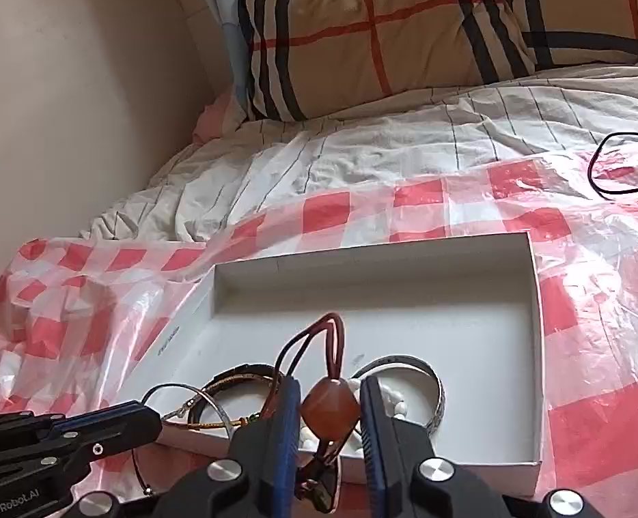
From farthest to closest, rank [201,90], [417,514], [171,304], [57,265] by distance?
[201,90], [57,265], [171,304], [417,514]

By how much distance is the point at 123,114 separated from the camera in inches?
37.57

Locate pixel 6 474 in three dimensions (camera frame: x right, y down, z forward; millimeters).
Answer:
(-114, 74, 105)

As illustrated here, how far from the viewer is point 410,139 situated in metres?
0.659

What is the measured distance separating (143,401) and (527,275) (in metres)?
0.314

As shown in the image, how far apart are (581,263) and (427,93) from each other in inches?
24.08

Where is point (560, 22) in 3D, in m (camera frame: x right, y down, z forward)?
(0.476, -0.488, 0.645)

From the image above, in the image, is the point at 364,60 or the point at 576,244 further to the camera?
the point at 364,60

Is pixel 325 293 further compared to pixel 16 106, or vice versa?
pixel 16 106

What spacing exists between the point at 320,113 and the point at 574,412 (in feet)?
2.771

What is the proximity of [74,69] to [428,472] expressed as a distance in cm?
108.9

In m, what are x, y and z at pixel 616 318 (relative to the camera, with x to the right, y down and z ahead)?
(0.187, 0.034, 0.215)

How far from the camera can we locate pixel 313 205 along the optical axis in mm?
519

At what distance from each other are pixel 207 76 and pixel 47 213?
2.291 feet

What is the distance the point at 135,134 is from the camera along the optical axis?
98.8cm

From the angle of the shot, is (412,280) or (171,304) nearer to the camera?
(412,280)

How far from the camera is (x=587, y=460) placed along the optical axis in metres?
0.158

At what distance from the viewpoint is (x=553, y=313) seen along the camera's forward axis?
9.78 inches

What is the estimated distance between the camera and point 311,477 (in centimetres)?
11.4

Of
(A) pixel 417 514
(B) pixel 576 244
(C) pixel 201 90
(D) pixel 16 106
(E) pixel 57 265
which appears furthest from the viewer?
(C) pixel 201 90

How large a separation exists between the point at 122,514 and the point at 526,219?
38.5 centimetres

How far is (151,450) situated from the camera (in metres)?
0.274

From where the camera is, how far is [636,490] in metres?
0.128
